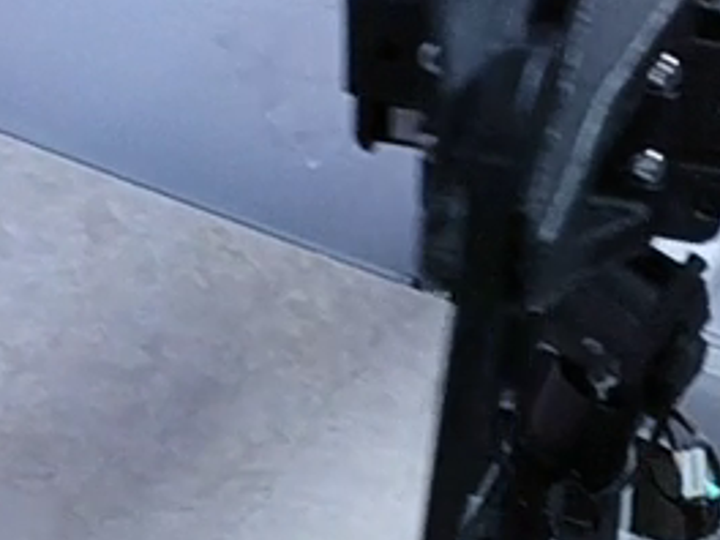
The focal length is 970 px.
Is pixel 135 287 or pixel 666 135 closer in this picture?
pixel 666 135

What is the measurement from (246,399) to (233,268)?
133mm

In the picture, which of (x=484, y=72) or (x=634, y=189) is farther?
(x=634, y=189)

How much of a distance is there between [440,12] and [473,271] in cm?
5.4

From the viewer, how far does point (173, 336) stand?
0.576 metres

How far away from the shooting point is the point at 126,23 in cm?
75.2

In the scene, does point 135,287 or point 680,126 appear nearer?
point 680,126

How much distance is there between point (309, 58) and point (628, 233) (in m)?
0.562

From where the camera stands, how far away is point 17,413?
0.485 metres

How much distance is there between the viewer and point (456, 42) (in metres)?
0.167

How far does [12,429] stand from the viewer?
475mm

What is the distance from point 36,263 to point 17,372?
4.32 inches

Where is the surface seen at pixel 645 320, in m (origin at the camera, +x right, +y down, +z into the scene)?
(0.139, 0.026, 0.458)

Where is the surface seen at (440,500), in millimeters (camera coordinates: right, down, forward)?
(14, 41, 167)

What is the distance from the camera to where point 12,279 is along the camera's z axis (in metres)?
0.580

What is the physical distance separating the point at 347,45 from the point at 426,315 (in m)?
0.456

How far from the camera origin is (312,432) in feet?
1.759

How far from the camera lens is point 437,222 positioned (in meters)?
0.151

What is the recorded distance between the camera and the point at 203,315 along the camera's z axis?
0.604 m

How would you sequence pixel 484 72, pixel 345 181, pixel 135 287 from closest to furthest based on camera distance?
1. pixel 484 72
2. pixel 135 287
3. pixel 345 181

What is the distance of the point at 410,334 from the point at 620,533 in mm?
201

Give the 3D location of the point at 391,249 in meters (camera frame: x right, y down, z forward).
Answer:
(0.025, -0.017, 0.781)

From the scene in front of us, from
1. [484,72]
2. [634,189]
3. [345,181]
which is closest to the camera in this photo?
[484,72]
